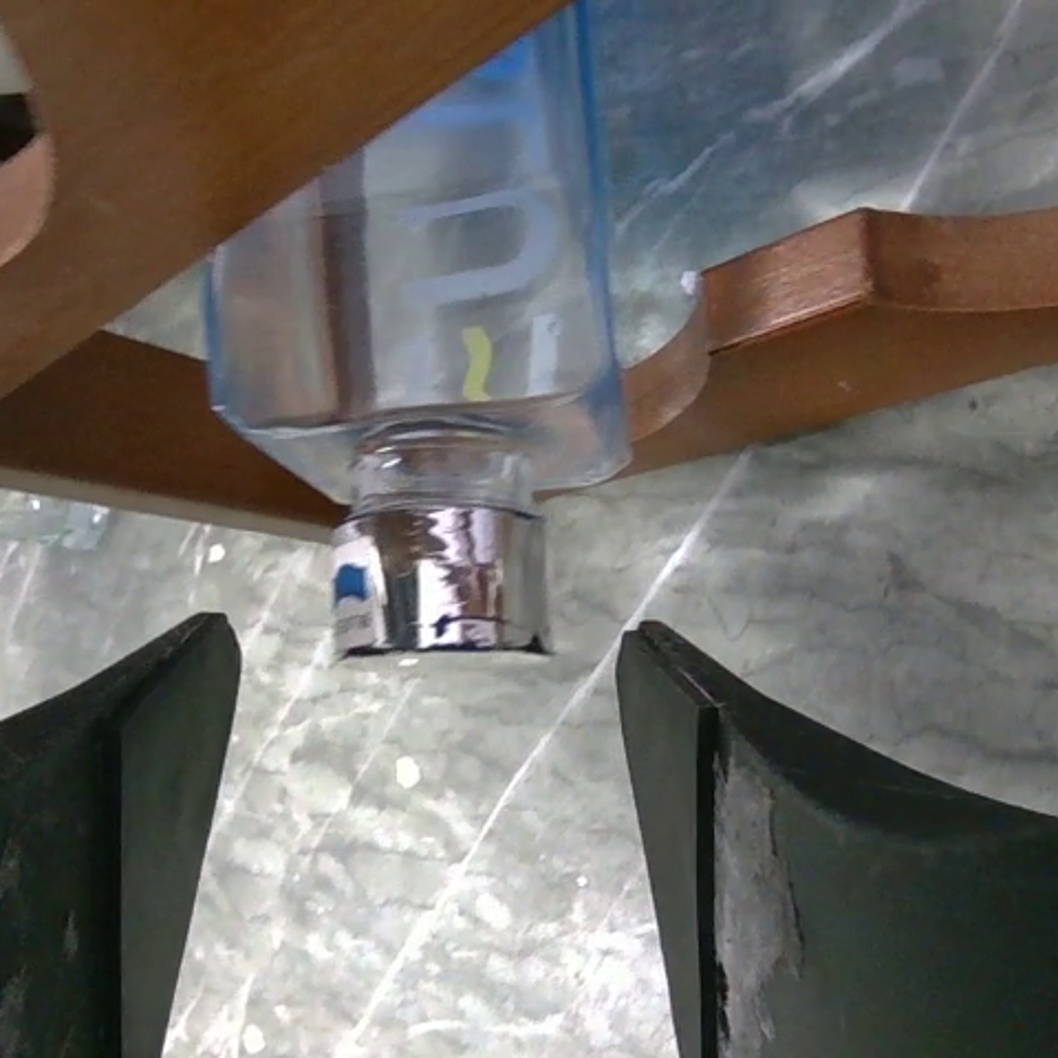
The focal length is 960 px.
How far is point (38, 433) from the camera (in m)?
0.16
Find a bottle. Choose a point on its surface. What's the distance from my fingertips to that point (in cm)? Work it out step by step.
Where the fingertips would meet: at (425, 644), depth ≈ 14.9 cm
Bottle: at (408, 336), depth ≈ 13.4 cm
Ahead = object depth - fingertip depth = 13.4 - 14.9 = -1.5 cm
Right of the fingertips ≈ -0.2 cm
Down from the fingertips ≈ -4.5 cm
Straight-line distance = sqrt(ahead^2 + right^2 + down^2) = sqrt((-1.5)^2 + (-0.2)^2 + (-4.5)^2) = 4.7 cm
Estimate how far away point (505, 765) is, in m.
0.21
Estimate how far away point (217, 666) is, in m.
0.14
